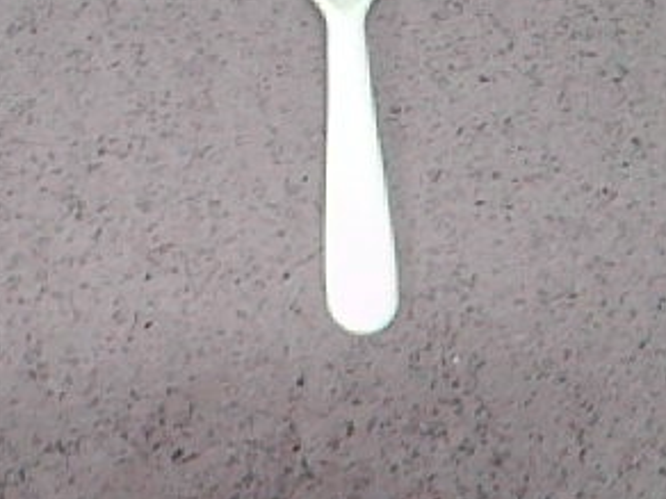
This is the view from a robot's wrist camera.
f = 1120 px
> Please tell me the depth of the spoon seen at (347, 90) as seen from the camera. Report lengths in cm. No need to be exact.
It's about 35 cm away.
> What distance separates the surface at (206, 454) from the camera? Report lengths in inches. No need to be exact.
Depth: 12 in.
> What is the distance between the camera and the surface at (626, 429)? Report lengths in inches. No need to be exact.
Maybe 13 in.
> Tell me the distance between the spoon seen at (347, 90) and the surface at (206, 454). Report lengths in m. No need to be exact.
I get 0.12 m.
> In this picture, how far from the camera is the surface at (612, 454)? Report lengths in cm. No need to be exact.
The camera is 33 cm from the surface at (612, 454).
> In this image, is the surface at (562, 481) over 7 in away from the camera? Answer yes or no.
yes
